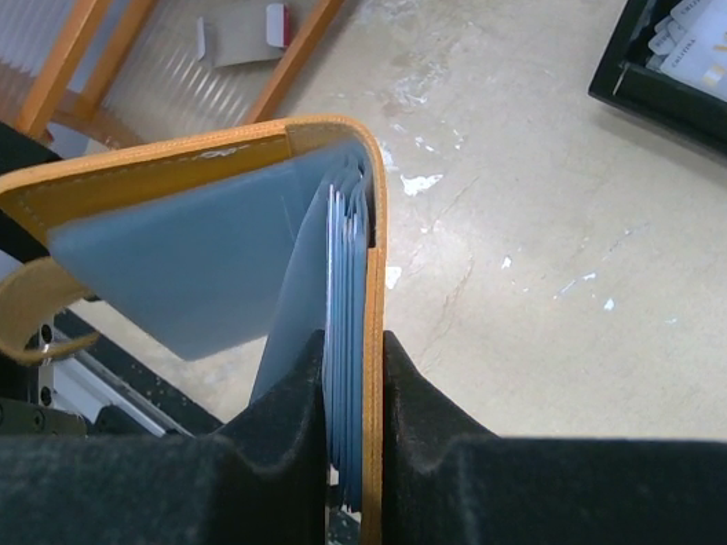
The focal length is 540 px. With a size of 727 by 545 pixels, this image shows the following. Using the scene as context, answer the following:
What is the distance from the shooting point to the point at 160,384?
486 mm

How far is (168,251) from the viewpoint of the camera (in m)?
0.13

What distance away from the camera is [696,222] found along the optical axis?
0.34 metres

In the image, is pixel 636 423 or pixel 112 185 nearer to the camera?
pixel 112 185

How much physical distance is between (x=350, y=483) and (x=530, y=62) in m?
0.36

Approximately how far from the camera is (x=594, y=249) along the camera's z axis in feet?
1.18

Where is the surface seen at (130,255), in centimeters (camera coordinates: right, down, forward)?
(-5.4, -0.4, 12.3)

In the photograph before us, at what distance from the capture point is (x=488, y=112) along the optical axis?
0.39 metres

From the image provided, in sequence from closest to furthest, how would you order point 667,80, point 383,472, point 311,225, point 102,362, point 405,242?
point 383,472 < point 311,225 < point 667,80 < point 405,242 < point 102,362

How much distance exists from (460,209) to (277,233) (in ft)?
0.91

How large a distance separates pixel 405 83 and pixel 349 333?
0.35 m

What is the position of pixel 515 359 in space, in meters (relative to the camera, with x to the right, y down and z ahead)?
(0.105, 0.061, 0.373)

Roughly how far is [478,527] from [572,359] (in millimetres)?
353

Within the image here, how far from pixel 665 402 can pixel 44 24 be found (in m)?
0.50

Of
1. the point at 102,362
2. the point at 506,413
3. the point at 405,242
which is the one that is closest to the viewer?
the point at 506,413

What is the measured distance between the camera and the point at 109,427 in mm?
489

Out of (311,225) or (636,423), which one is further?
(636,423)

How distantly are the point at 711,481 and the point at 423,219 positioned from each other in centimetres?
37.4

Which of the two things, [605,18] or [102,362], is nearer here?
[605,18]

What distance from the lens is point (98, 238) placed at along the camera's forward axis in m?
0.12

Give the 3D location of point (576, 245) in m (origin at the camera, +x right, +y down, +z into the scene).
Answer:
(0.142, -0.018, 0.363)

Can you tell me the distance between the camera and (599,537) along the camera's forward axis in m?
0.03

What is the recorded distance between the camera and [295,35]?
0.44 meters
